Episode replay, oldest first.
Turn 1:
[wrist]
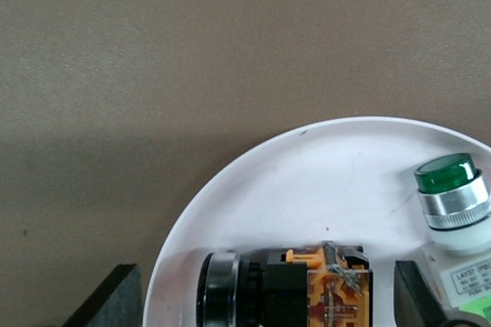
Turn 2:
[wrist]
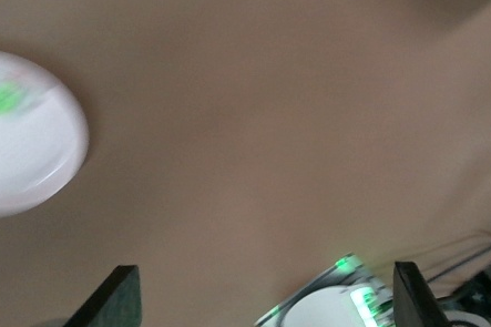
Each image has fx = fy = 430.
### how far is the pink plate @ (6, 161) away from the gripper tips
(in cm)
43.0 centimetres in a straight line.

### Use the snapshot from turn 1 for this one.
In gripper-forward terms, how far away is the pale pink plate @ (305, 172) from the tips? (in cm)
2.4 centimetres.

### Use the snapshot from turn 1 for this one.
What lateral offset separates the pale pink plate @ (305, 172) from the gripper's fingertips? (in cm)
1.4 centimetres to the right, roughly.

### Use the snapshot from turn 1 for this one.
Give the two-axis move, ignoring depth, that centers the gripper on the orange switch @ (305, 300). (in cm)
1.3 centimetres to the right and 0.8 centimetres down, then it's aligned.

